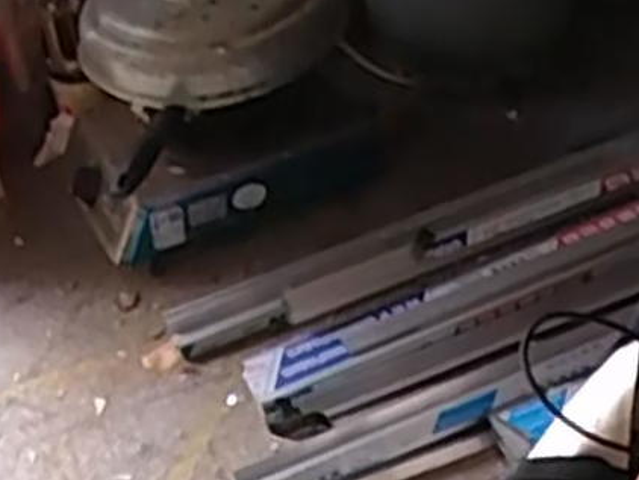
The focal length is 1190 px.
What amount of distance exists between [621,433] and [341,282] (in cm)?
52.4

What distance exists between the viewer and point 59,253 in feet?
5.12

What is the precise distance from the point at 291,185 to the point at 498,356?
426 mm

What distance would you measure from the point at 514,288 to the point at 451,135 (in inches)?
17.09

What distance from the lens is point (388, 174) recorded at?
5.036ft

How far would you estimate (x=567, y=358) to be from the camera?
115.6cm

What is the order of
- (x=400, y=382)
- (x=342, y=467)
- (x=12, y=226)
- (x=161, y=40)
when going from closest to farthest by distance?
(x=342, y=467) → (x=400, y=382) → (x=161, y=40) → (x=12, y=226)

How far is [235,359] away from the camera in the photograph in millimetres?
1312

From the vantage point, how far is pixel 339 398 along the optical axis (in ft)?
4.06

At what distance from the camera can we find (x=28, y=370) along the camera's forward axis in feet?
4.46

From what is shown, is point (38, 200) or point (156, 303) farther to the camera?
point (38, 200)

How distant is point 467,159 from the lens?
165.1 centimetres

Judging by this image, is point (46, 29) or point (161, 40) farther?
point (46, 29)

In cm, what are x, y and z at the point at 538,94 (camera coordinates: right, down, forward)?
(31.7, -21.1, 171.1)

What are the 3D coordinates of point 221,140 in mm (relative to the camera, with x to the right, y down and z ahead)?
(-118, -121, 1451)

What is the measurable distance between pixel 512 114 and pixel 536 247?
42.7 cm

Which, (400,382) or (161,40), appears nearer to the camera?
(400,382)

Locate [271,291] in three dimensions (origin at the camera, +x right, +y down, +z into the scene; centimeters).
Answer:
(-5.5, 5.9, 136.8)

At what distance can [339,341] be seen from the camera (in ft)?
4.19

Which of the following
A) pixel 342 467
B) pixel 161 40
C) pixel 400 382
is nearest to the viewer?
pixel 342 467

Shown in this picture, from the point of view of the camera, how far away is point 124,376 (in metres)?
1.32

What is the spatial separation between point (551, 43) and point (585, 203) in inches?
17.12

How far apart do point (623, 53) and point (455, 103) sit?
0.939ft
